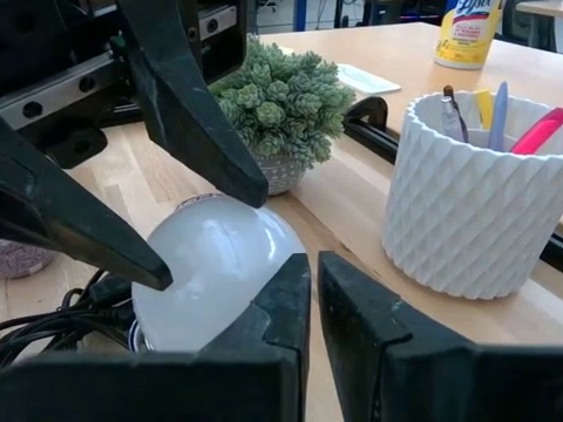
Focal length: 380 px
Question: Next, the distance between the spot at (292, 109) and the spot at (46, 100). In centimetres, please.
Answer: About 21.2 cm apart.

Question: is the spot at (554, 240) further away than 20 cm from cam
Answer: Yes.

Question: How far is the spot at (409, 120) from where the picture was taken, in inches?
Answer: Approximately 10.1 in.

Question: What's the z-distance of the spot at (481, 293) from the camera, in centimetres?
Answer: The spot at (481, 293) sits about 26.9 cm away.

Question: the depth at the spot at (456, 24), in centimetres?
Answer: Estimated at 76.0 cm.

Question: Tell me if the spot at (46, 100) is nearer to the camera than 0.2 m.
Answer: Yes.

